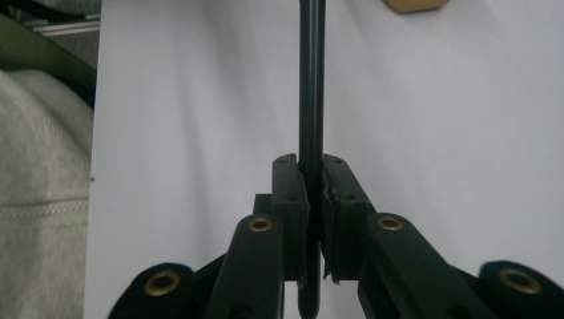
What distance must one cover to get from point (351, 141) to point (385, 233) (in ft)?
0.459

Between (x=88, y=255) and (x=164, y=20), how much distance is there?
0.631 feet

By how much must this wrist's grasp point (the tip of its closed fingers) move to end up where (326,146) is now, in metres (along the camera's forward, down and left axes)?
(0.087, -0.018, -0.022)

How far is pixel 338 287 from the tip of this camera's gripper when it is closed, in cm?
8.3

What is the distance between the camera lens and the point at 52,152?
20.2 centimetres

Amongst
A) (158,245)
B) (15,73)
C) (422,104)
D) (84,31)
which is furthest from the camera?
(84,31)

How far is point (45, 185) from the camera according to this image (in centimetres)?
19.2

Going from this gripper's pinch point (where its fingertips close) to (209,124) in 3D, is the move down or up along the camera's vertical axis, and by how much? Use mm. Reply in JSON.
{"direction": "up", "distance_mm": 34}

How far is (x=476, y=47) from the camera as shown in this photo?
0.798 ft

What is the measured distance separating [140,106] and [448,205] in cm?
22.1

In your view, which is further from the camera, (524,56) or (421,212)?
(524,56)

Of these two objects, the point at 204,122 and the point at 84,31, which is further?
the point at 84,31

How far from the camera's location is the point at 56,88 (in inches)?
10.97

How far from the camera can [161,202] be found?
0.585ft

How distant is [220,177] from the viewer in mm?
187

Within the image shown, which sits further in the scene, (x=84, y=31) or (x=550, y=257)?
(x=84, y=31)

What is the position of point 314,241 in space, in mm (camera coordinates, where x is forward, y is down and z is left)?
(89, 25, -10)

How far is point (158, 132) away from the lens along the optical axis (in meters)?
0.199

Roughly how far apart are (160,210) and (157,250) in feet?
0.078

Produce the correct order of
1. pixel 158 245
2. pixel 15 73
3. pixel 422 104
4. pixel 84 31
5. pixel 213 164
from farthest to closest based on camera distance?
pixel 84 31, pixel 15 73, pixel 422 104, pixel 213 164, pixel 158 245

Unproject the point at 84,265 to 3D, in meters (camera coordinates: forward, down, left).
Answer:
(0.180, 0.066, 0.123)

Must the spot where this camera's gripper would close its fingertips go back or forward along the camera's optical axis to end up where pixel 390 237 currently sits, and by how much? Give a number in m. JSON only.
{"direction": "back", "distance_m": 0.047}

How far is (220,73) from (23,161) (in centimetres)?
14.8

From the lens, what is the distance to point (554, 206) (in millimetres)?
185

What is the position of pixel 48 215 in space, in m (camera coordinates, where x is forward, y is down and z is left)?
(0.186, 0.036, 0.151)

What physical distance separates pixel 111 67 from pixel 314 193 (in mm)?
211

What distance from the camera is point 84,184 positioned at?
0.662 ft
